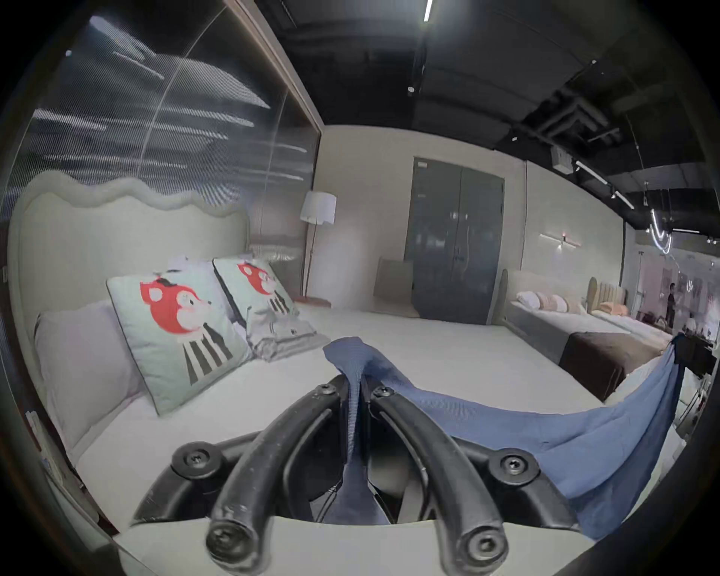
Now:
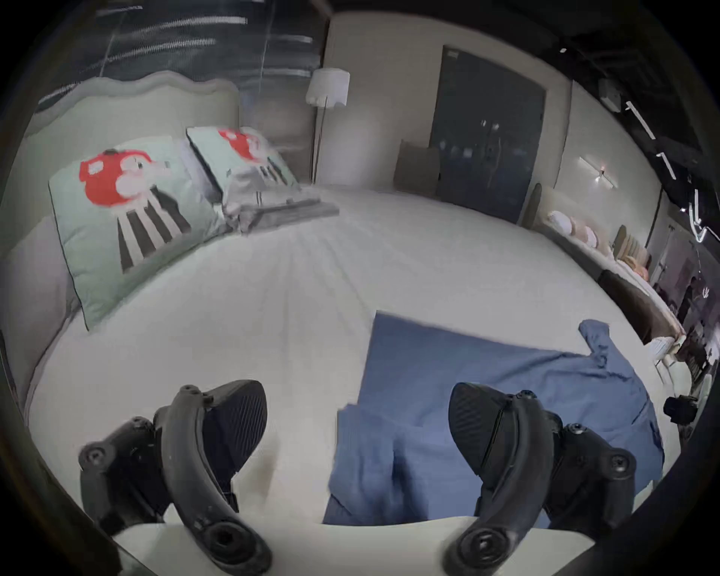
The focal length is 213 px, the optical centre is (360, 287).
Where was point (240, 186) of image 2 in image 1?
[259, 319]
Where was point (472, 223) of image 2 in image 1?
[433, 336]
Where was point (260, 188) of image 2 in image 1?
[272, 320]
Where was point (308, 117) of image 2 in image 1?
[301, 225]
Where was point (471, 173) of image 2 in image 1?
[443, 273]
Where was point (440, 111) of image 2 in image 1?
[413, 221]
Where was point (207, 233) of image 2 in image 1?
[242, 359]
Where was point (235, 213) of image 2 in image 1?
[259, 345]
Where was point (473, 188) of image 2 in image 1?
[446, 287]
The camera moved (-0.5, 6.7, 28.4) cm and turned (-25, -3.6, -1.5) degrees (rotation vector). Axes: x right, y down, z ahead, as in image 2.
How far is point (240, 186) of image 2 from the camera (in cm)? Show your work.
In image 1: (259, 319)
Lens distortion: too large to triangulate
Depth by eye ≈ 53.0 cm
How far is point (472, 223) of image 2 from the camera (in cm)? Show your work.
In image 1: (433, 336)
Lens distortion: too large to triangulate
Depth by eye ≈ 79.4 cm
